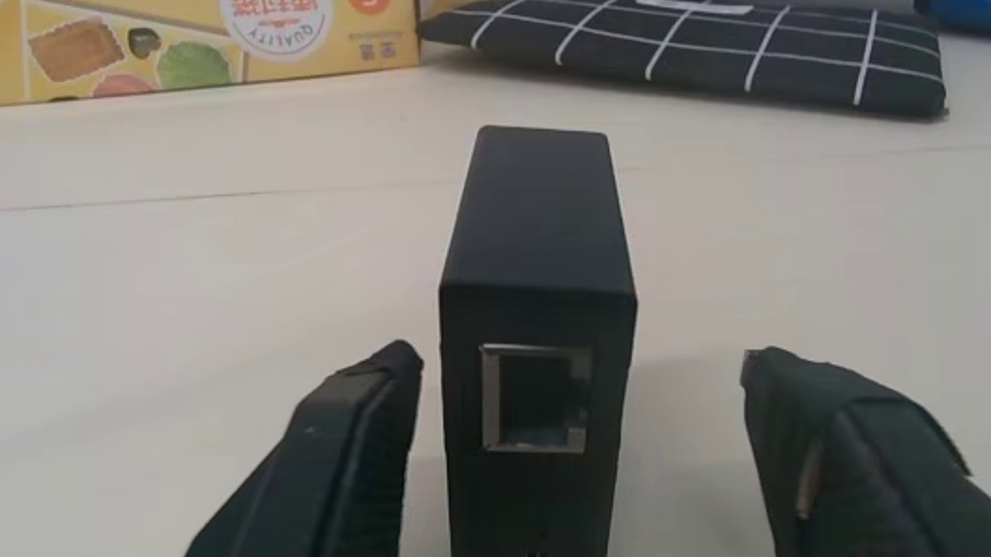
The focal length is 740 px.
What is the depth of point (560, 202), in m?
0.094
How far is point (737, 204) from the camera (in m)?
0.210
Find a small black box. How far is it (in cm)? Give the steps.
Location: (539, 292)
Opposite edges: (443, 383), (625, 388)
Size in pixels = sqrt((625 - 443)^2 + (388 - 383)^2) = 182 px
Actual size ≈ 1.9 cm
Distance = focal length * actual size / size in pixels = 740 * 1.9 / 182 = 7.7 cm
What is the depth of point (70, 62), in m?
0.302
